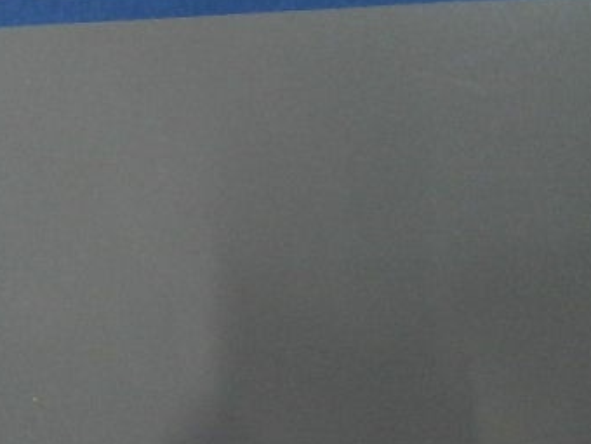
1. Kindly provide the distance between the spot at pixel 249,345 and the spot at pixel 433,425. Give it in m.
0.055
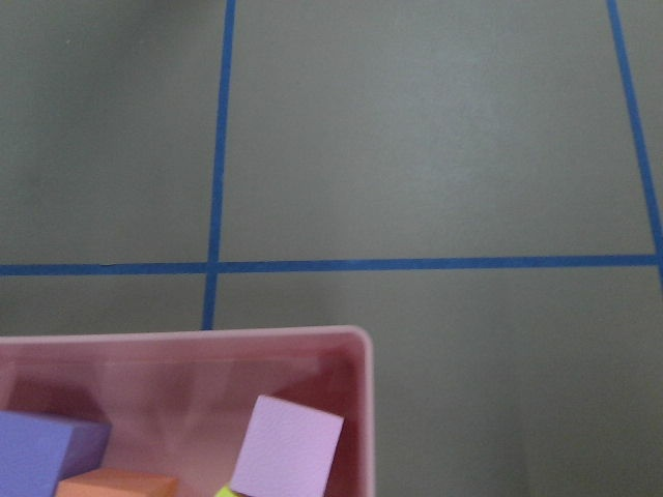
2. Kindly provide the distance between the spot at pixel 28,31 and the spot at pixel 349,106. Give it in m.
0.358
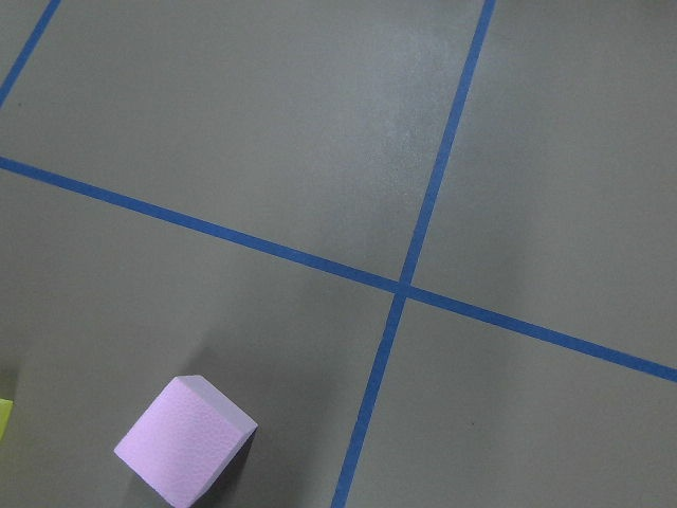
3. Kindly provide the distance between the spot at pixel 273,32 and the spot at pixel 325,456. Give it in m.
0.379
